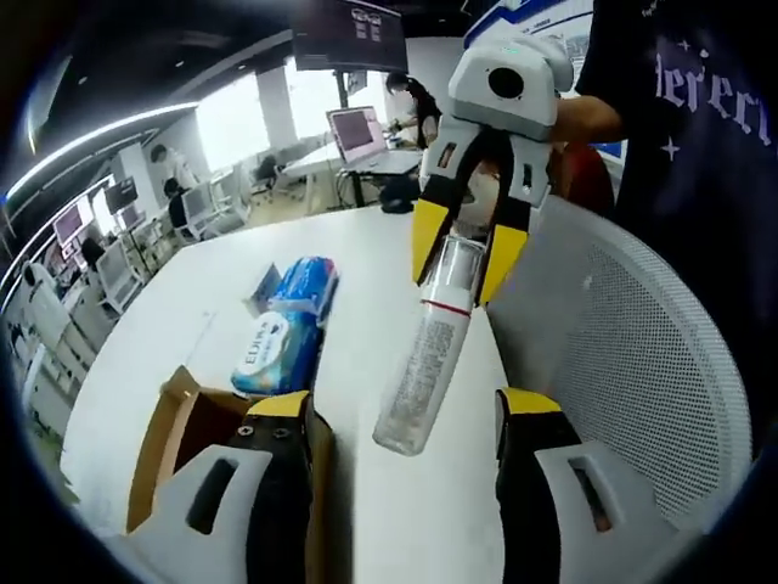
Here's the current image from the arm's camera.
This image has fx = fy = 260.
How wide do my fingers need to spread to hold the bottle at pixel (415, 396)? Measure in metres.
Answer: It's about 0.024 metres across.
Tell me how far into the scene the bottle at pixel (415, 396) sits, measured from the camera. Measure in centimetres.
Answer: Around 11.7 centimetres.
